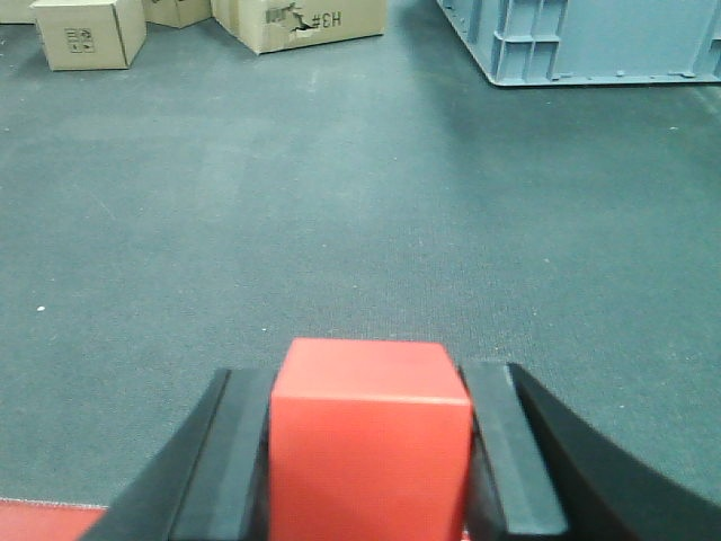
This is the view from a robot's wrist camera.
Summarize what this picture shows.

A dark gripper holds a red block over a dark green surface, with cardboard boxes and a blue-grey plastic crate along the far edge.

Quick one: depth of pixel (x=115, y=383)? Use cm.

39.0

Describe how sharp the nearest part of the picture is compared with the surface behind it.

Nearest part blurry, surface behind sharper.

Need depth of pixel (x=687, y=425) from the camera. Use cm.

36.8

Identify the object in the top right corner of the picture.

It is a blue-grey plastic crate, only partly in view.

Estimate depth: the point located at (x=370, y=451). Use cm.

9.1

